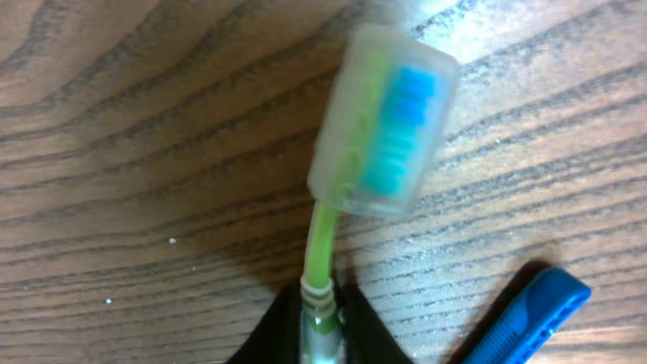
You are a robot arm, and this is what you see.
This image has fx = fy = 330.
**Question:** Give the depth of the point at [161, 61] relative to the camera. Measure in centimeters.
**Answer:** 7.6 centimeters

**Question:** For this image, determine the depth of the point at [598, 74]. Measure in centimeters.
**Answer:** 7.3 centimeters

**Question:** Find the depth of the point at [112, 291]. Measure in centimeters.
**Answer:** 10.0 centimeters

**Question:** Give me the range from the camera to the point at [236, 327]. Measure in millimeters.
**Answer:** 103 millimeters

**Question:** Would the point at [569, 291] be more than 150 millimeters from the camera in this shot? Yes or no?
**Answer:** no

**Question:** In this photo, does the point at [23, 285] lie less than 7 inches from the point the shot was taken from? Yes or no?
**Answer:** yes

